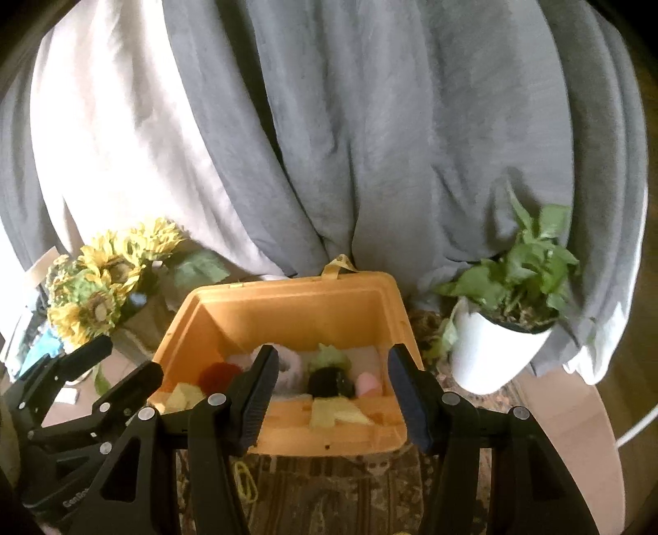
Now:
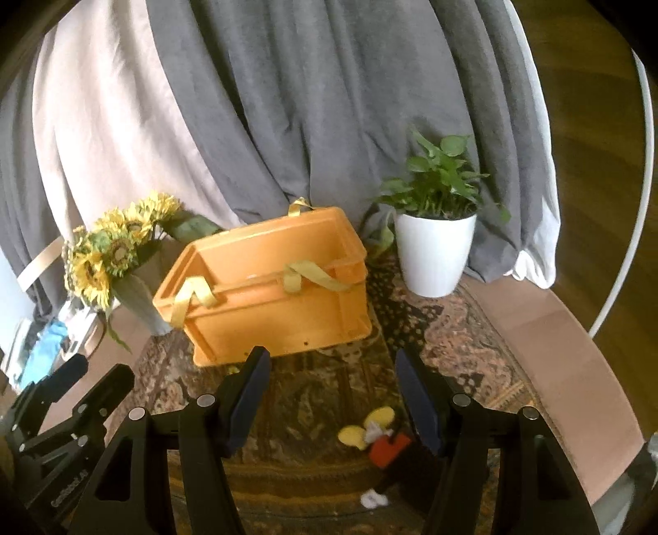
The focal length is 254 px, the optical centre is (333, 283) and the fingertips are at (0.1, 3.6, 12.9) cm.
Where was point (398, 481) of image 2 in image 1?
out of view
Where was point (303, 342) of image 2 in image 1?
[324, 444]
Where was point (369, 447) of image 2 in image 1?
out of view
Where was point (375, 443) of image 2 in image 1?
out of view
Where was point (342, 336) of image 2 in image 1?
[370, 444]
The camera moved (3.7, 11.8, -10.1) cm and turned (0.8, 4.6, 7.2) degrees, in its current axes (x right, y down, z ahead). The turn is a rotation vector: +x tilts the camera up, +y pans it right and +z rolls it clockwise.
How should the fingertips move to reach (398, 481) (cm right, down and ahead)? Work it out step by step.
Same point in image 1: out of view, so can't triangulate
Depth by eye ≈ 17.8 cm
Right of the camera ≈ 6.1 cm
Down from the camera ≈ 18.6 cm
Offset = (right, down, depth) - fingertips = (6.1, 18.6, 17.8) - (0.1, 3.6, 12.9) = (6.0, 15.0, 4.9) cm
Between the fingers? no
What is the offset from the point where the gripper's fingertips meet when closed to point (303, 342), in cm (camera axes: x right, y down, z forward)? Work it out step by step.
Same point in image 1: (324, 444)
Lens distortion: too large to triangulate
Depth by eye ≈ 36.5 cm
Right of the camera ≈ -4.3 cm
Down from the camera ≈ 8.7 cm
Offset = (right, down, depth) - fingertips = (-4.3, 8.7, 36.5) - (0.1, 3.6, 12.9) = (-4.4, 5.1, 23.6) cm
Between the fingers? no
